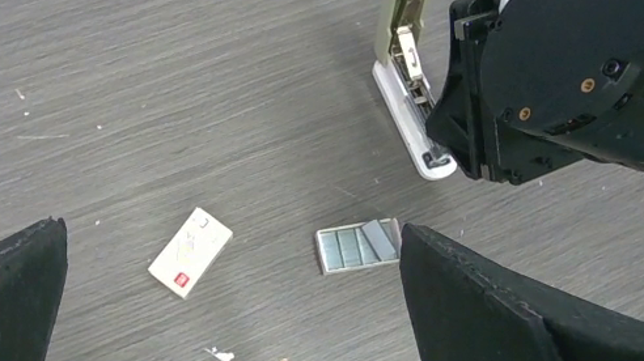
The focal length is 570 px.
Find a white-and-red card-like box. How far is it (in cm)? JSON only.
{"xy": [202, 238], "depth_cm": 38.1}
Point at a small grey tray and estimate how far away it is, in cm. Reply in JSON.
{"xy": [347, 253], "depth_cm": 39.3}
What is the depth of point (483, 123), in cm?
29.2
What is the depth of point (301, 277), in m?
0.39
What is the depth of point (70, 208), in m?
0.40
